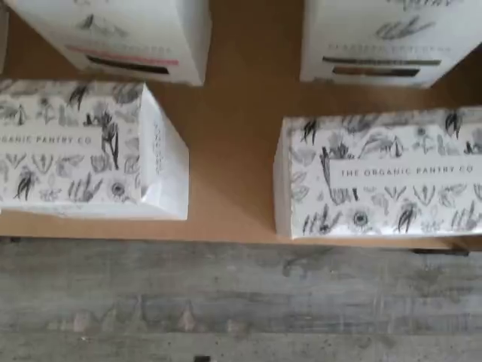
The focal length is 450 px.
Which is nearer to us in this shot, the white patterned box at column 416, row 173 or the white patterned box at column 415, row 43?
the white patterned box at column 416, row 173
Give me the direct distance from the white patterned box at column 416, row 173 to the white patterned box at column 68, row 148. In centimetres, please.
about 17.9cm
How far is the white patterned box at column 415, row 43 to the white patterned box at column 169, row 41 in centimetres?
about 18.1cm
